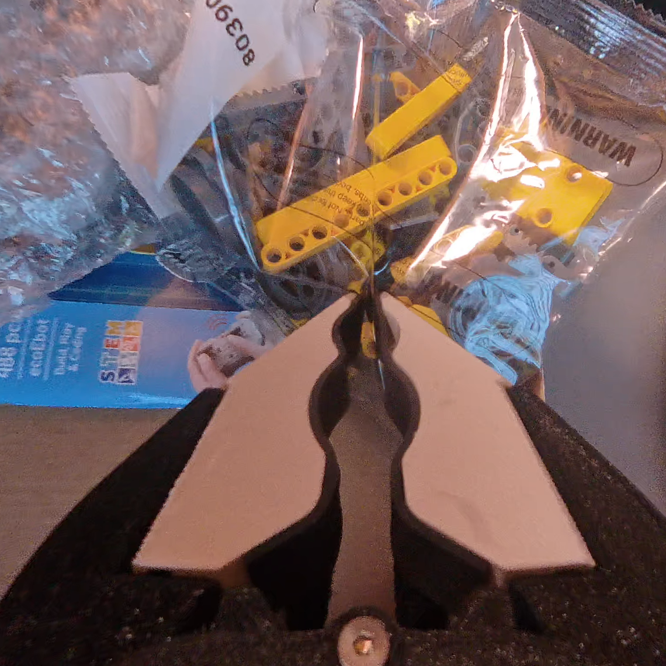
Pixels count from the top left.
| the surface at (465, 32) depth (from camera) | 0.156 meters |
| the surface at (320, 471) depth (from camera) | 0.078 meters |
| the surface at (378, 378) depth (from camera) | 0.143 meters |
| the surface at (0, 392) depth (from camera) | 0.178 meters |
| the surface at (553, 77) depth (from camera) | 0.145 meters |
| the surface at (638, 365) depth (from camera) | 0.224 meters |
